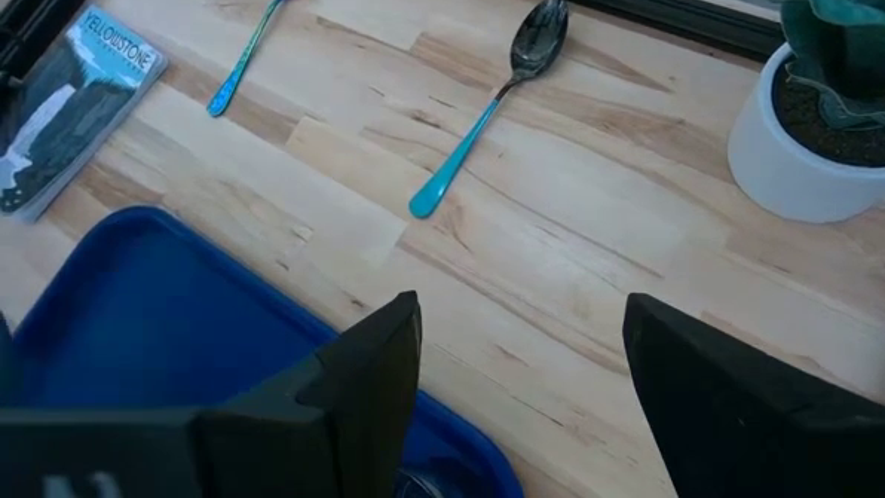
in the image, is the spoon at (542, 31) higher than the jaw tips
yes
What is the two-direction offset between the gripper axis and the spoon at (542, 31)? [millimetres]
right by 36, then up by 73
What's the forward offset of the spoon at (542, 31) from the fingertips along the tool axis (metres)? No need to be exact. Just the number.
0.32
